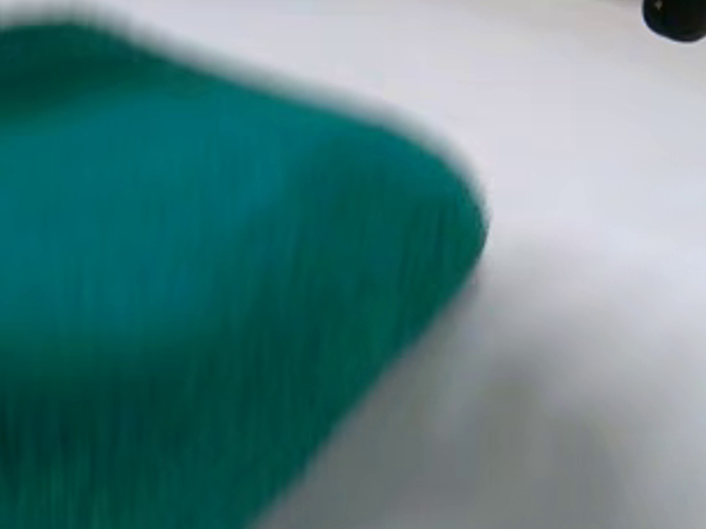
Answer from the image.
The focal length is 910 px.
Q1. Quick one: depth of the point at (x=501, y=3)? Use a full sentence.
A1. The depth of the point at (x=501, y=3) is 57.5 centimetres.

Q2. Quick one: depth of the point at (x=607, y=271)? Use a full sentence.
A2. The depth of the point at (x=607, y=271) is 29.1 centimetres.

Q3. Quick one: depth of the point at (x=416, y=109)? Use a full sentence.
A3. The depth of the point at (x=416, y=109) is 38.6 centimetres.

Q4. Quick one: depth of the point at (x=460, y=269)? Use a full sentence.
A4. The depth of the point at (x=460, y=269) is 25.1 centimetres.

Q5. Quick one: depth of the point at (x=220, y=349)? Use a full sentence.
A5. The depth of the point at (x=220, y=349) is 19.2 centimetres.

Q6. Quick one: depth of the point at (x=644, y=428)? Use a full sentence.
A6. The depth of the point at (x=644, y=428) is 22.6 centimetres.

